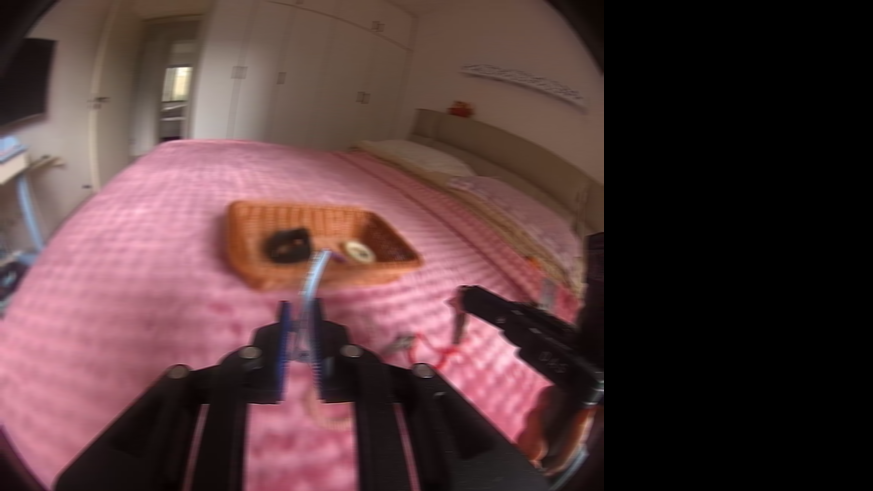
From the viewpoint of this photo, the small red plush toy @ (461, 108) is 127.1cm away.
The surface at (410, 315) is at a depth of 30.7cm.
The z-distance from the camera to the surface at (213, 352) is 20.5cm.
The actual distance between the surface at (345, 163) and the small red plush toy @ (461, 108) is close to 122.4cm.
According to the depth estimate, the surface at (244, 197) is 53.4cm from the camera.
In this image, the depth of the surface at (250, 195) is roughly 55.2cm.
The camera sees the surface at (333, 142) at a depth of 215.5cm.
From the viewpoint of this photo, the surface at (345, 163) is 120.9cm away.
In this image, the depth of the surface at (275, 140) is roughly 199.1cm.
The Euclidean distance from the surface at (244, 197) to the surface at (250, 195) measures 2.3cm.
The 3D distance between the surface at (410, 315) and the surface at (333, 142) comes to 219.5cm.
